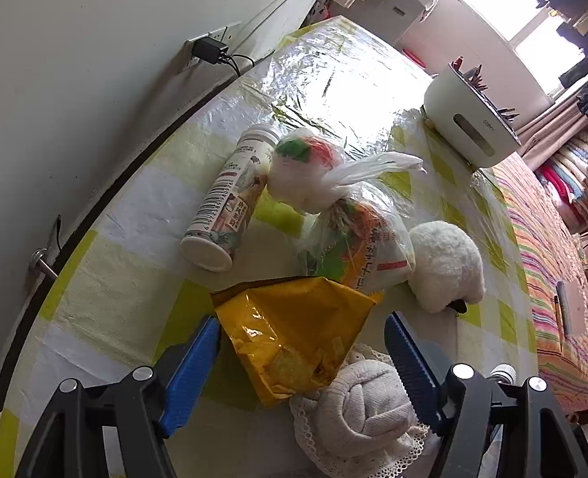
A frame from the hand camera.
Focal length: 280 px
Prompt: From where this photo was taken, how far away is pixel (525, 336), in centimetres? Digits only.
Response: 29.4

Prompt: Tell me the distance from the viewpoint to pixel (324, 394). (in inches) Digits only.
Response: 4.7

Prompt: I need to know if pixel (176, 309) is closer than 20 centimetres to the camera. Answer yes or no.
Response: yes

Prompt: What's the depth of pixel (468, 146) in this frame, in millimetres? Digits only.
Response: 428

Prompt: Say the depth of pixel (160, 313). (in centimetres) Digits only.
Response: 12.5

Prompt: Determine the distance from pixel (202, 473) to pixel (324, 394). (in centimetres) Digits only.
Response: 7.4

